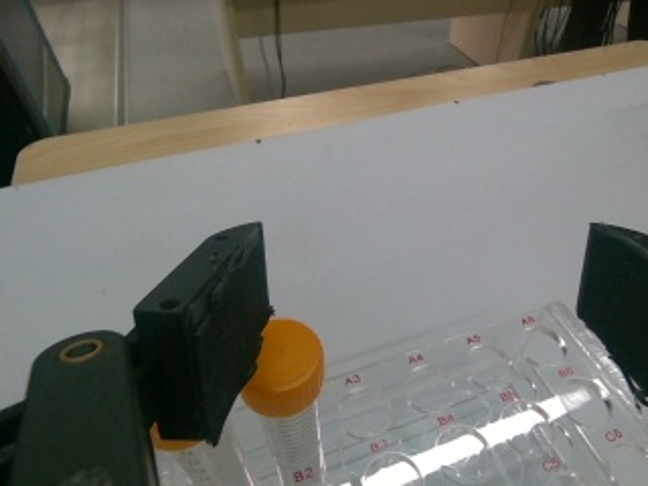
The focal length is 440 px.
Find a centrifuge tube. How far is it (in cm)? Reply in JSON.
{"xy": [284, 385], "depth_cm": 9.3}
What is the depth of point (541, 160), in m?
0.38
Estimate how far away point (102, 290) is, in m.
0.26
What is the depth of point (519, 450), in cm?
14.1
